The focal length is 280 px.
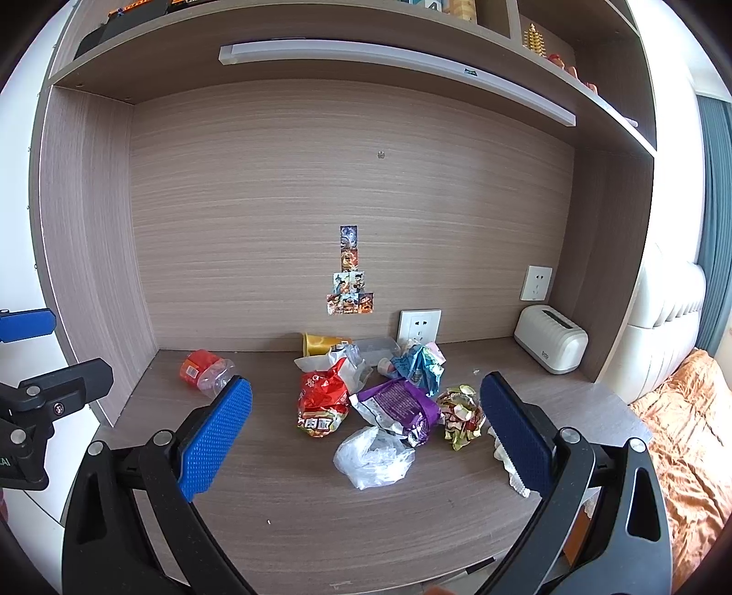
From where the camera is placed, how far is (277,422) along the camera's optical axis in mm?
366

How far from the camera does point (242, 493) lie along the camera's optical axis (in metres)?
0.251

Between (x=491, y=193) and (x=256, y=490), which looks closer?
(x=256, y=490)

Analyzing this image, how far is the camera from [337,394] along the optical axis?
0.367 meters

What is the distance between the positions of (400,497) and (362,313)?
0.334 m

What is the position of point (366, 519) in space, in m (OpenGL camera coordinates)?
(0.002, -0.241, -0.240)

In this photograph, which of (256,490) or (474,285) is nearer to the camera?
(256,490)

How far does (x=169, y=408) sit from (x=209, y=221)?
31.5 cm

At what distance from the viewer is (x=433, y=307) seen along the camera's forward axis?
1.809 feet

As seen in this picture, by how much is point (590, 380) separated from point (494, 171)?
493 mm

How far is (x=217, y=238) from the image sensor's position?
419 mm

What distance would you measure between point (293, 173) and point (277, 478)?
0.434 metres

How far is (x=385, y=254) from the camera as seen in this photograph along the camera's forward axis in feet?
1.596

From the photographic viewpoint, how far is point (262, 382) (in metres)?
0.444

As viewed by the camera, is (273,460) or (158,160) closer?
(273,460)

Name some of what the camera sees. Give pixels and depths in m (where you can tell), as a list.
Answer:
- yellow cup (320, 343): 0.490 m
- red snack bag (320, 403): 0.363 m
- orange label (203, 368): 0.394 m
- blue wrapper (419, 366): 0.412 m
- white toaster-shaped box (551, 338): 0.485 m
- clear plastic bag (373, 457)

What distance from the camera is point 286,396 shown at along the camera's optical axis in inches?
16.53

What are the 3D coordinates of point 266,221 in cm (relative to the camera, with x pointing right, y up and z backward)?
(-16.1, 12.8, -42.6)
